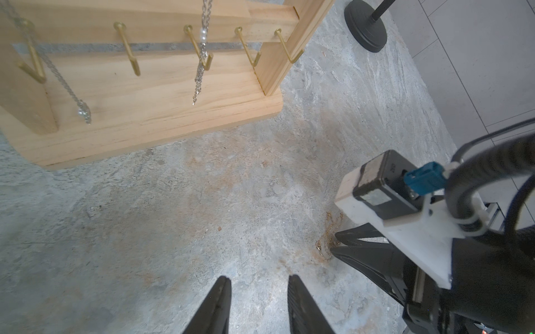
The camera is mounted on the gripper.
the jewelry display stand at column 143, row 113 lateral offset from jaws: Left: 10.5 cm.
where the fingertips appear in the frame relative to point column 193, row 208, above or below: Below.
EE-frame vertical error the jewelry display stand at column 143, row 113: Up: 5.8 cm.
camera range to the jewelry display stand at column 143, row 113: 17.0 cm.
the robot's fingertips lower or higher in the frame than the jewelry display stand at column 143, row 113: Lower.
